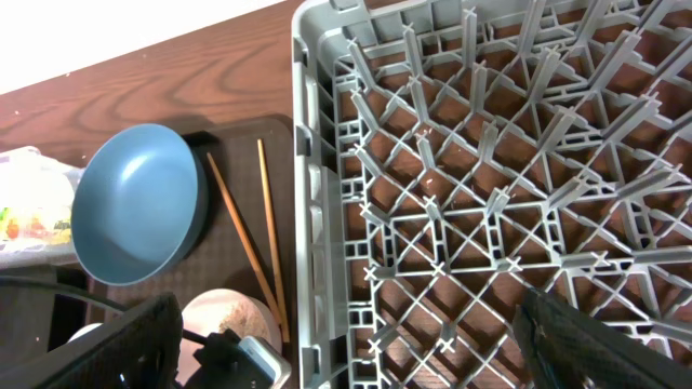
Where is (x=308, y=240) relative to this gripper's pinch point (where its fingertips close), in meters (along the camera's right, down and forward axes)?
(-0.028, 0.005, 0.201)

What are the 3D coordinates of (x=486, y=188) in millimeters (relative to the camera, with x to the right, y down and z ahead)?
(141, -4, 344)

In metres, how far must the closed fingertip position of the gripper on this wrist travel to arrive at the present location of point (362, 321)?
0.268

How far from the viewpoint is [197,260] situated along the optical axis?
437mm

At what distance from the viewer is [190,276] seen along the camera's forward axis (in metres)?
0.435

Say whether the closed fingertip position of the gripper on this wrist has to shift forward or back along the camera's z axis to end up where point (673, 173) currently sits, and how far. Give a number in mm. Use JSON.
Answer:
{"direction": "forward", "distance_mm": 129}

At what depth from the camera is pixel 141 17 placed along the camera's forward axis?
19.83 inches

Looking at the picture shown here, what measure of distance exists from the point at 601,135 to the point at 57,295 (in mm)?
638

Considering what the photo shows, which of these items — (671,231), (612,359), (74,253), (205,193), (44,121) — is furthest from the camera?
(44,121)

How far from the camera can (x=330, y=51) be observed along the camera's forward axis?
0.401 m

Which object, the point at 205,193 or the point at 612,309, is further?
the point at 205,193

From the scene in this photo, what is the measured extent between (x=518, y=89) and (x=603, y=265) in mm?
178

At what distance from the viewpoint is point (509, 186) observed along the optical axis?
1.101 feet

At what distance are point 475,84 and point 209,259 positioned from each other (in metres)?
0.354

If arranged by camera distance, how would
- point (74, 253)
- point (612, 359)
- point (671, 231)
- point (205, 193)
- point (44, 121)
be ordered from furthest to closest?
point (44, 121) > point (74, 253) > point (205, 193) > point (671, 231) > point (612, 359)

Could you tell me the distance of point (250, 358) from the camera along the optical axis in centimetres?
25.6

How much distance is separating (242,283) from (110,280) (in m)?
0.160

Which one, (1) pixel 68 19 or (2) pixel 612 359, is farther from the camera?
(1) pixel 68 19

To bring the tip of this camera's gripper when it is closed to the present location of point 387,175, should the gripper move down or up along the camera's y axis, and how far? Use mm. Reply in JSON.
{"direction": "up", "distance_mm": 53}

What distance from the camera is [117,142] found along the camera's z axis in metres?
0.467

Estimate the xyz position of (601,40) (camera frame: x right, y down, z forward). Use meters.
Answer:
(0.249, -0.146, 0.334)

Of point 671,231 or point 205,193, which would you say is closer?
point 671,231

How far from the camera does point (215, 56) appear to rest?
0.508 m

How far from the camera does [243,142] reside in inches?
17.87

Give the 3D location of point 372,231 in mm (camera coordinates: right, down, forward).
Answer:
(31, 41, 366)

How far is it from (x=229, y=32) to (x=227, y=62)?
1.91 inches

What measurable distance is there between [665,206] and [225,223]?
1.442 feet
